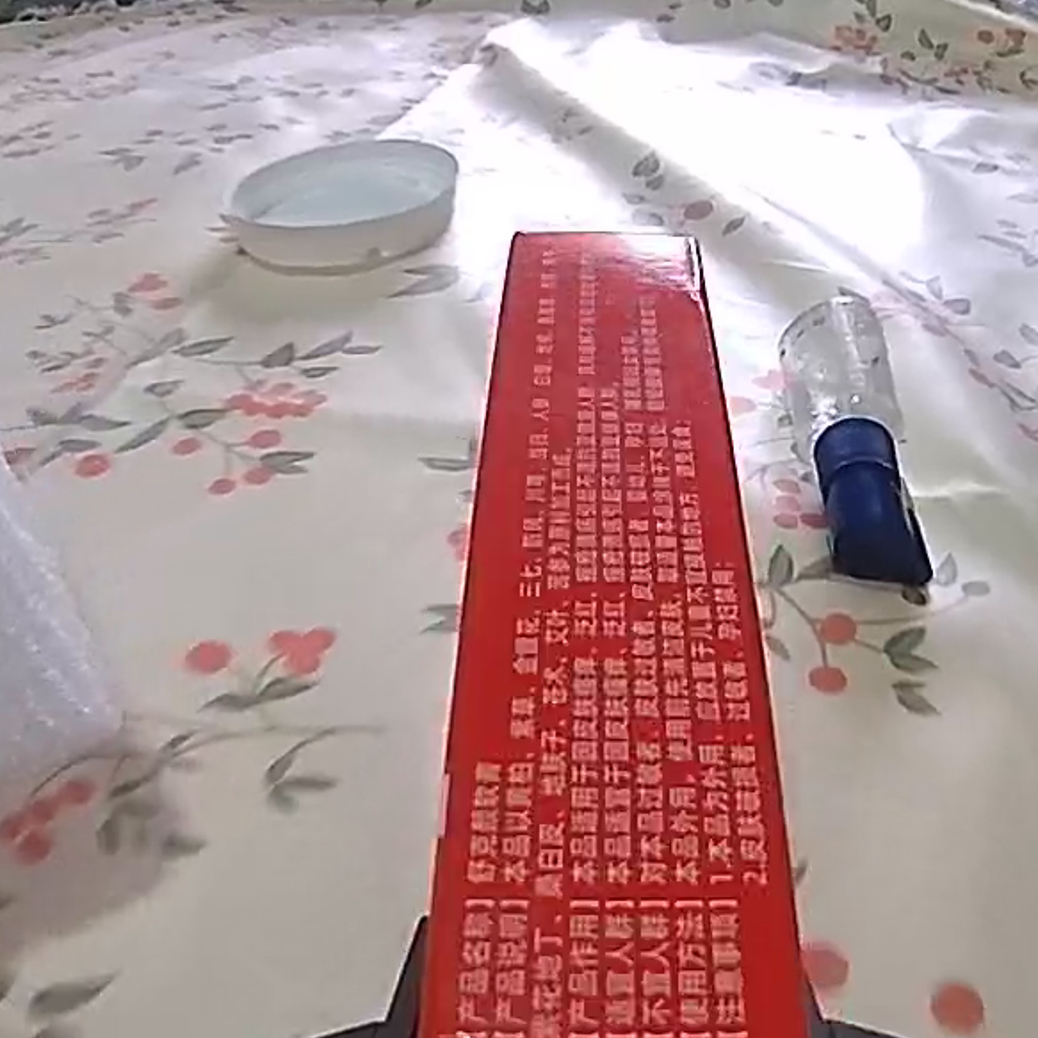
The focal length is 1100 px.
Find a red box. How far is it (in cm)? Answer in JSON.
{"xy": [613, 997], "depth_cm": 8.2}
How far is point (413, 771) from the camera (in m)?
0.207
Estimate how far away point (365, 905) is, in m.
0.185
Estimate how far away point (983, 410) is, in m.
0.305
